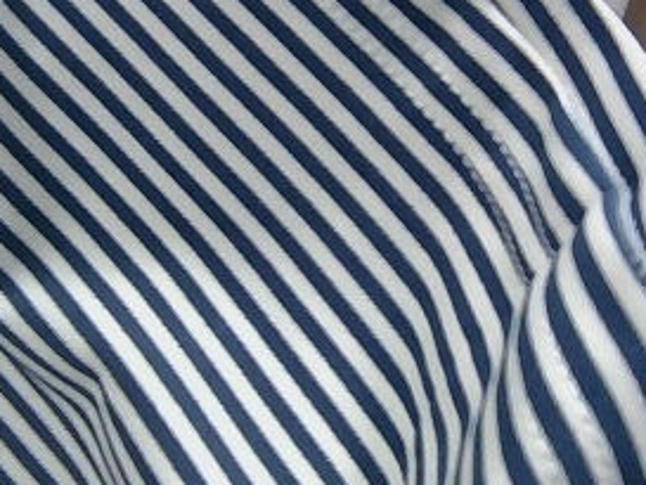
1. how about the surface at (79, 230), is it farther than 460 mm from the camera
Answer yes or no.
No
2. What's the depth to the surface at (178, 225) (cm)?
21 cm
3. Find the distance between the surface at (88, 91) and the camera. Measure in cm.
21 cm
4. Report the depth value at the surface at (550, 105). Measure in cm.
18 cm
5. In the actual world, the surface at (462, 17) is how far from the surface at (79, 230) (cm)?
8 cm
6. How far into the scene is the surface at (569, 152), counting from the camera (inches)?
7 in
